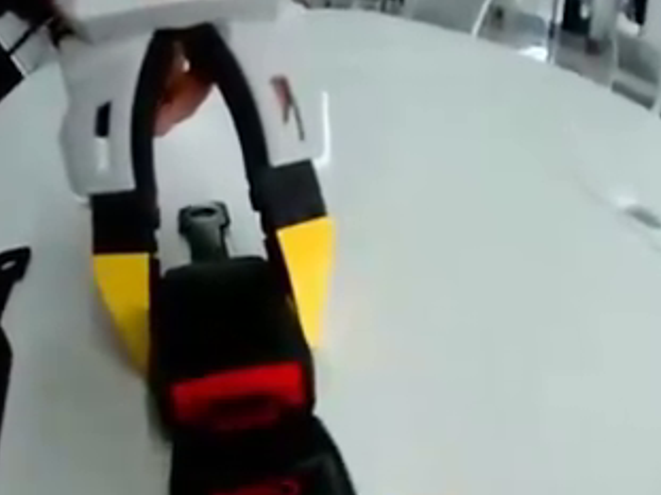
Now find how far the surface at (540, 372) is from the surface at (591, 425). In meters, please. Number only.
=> 0.033
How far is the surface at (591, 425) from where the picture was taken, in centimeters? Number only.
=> 15.2
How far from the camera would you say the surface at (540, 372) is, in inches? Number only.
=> 6.8
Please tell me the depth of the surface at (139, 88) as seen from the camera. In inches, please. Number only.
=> 5.4
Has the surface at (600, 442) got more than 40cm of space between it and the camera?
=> no
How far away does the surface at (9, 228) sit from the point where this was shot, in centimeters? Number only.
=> 24.4
